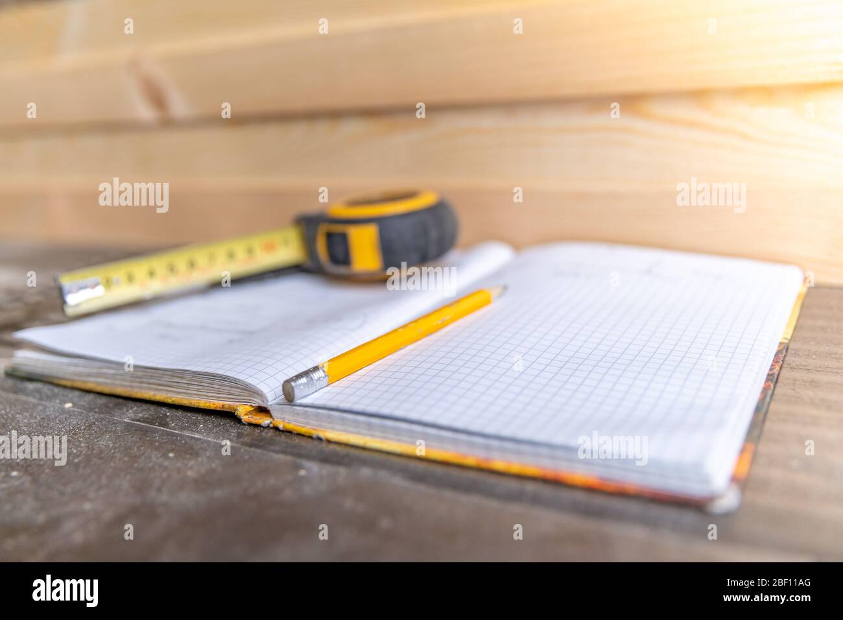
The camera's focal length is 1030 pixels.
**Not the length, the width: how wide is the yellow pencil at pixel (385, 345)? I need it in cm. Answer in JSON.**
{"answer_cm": 0.7}

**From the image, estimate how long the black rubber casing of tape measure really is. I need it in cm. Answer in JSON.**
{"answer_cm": 6.9}

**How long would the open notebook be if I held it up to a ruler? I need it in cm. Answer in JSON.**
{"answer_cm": 28.0}

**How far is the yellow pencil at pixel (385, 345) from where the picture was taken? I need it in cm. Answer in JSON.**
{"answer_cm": 38.3}

